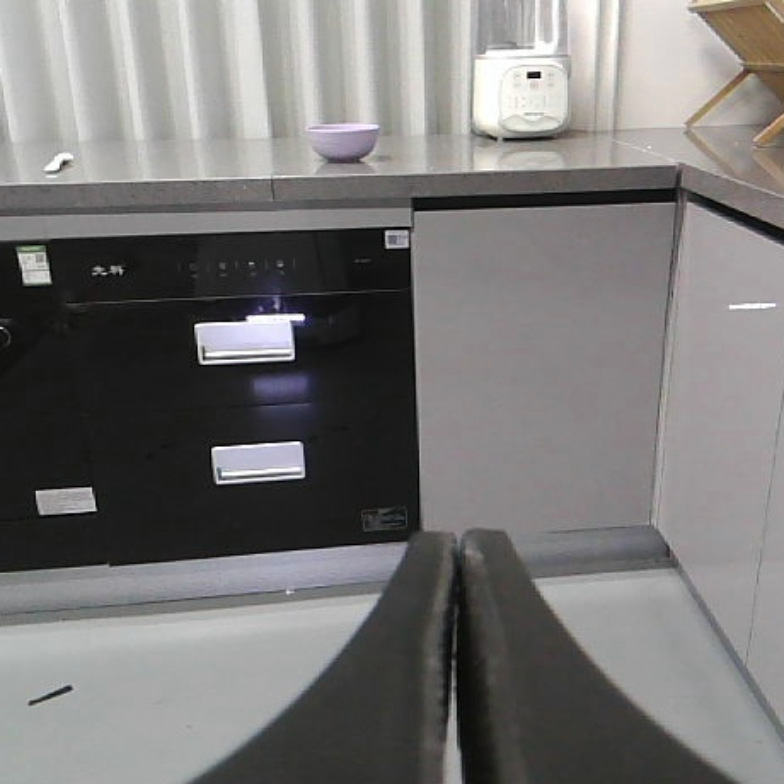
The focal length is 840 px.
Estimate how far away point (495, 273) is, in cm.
147.2
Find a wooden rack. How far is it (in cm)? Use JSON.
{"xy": [776, 70], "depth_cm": 176.4}
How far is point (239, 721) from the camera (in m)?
1.371
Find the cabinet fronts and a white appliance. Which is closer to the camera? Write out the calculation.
Cabinet fronts: at (539, 358), depth ≈ 154.5 cm
White appliance: at (520, 77), depth ≈ 174.8 cm
Compare the depths: 154.5 < 174.8
Closer to the camera: cabinet fronts
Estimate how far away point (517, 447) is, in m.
1.612
